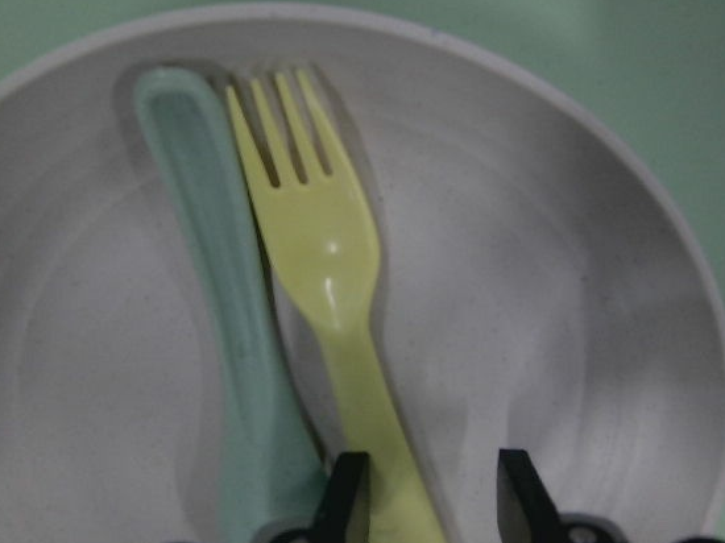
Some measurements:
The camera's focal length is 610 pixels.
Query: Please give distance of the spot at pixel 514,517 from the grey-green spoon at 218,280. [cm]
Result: 8.3cm.
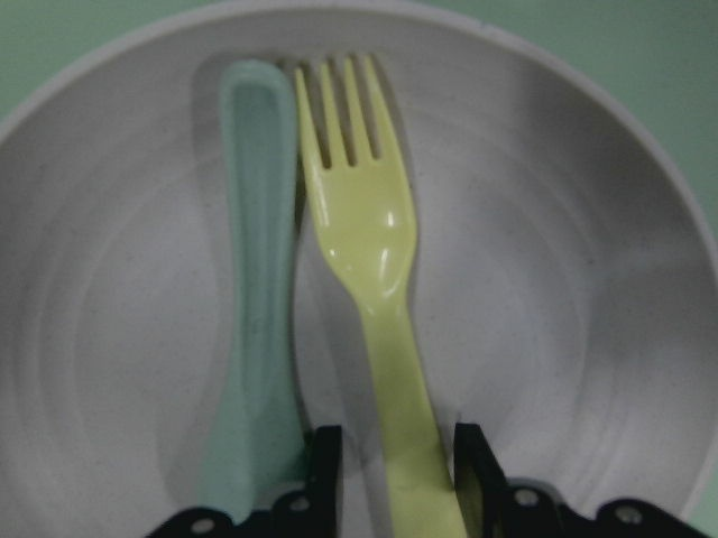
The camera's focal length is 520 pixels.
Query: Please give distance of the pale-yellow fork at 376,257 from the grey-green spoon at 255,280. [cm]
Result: 3.2cm.
